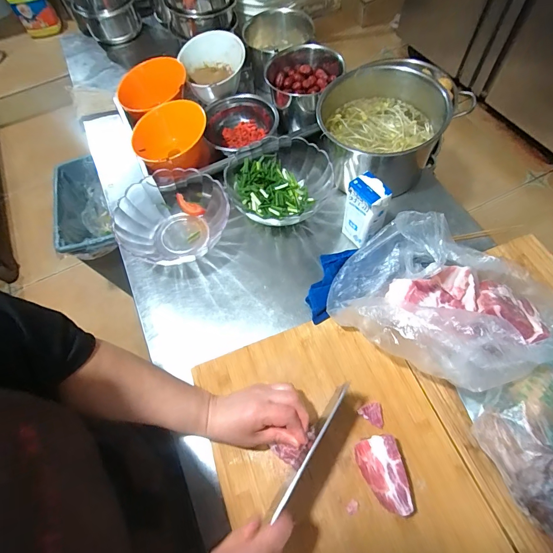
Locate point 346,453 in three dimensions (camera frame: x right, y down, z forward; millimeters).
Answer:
(91, 230, 446)

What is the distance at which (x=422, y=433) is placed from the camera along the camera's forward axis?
0.45 meters

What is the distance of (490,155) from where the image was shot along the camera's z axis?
1.87 metres

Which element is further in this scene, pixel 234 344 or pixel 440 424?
pixel 234 344

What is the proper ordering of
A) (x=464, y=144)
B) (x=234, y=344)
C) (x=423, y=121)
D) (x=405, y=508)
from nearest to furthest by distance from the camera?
1. (x=405, y=508)
2. (x=234, y=344)
3. (x=423, y=121)
4. (x=464, y=144)

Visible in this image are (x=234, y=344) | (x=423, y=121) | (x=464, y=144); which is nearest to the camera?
(x=234, y=344)

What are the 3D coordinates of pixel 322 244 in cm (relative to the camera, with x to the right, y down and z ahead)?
(8.5, -5.9, 63.1)

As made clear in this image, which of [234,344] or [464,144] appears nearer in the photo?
[234,344]

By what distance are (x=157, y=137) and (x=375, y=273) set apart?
541 millimetres

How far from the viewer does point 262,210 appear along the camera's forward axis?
652 millimetres

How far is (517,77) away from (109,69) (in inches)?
81.67

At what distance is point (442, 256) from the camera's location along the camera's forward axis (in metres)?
0.44

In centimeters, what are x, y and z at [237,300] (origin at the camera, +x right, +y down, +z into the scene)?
(-6.7, 4.0, 58.5)

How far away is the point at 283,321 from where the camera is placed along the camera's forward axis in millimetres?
550

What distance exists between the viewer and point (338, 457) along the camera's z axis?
1.455 ft

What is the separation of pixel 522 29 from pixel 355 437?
2383 millimetres

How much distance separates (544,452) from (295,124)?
0.68 metres

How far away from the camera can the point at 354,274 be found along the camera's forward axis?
52.4 centimetres

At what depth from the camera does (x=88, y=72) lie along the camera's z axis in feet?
3.30

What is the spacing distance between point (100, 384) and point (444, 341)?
39.2 cm

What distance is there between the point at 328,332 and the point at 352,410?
116mm

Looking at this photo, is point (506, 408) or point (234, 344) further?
point (234, 344)

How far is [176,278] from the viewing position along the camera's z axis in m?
0.61
